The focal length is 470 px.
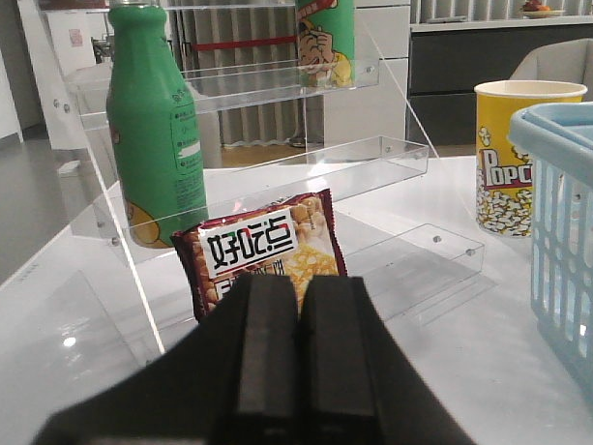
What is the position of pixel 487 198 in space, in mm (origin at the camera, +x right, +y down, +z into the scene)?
(239, -30, 595)

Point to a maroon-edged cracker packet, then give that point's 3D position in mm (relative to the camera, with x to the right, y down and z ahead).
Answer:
(263, 250), at (-26, 22, 374)

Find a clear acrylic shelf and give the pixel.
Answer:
(282, 175)

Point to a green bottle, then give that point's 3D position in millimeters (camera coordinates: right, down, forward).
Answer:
(157, 135), at (-103, -64, 349)

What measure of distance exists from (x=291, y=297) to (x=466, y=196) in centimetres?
67.7

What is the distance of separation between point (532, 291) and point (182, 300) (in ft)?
1.108

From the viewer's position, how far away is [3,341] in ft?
1.481

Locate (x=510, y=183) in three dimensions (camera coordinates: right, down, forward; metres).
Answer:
(0.254, -0.047, 0.563)

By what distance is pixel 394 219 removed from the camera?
667 millimetres

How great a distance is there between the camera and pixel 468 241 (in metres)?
0.585

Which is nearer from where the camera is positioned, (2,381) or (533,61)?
(2,381)

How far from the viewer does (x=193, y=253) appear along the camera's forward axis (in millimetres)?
348

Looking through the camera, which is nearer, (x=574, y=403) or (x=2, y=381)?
(x=574, y=403)

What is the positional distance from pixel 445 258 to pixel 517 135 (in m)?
0.223

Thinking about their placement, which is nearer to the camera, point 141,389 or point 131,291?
point 141,389

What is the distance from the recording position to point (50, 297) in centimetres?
52.1

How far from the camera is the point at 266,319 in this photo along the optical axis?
0.096 meters

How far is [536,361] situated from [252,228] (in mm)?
252

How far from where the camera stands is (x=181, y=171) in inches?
14.47

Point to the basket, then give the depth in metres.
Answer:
(572, 213), 0.336 metres

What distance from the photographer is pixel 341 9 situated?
1.627 ft

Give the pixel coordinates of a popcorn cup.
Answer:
[518, 155]
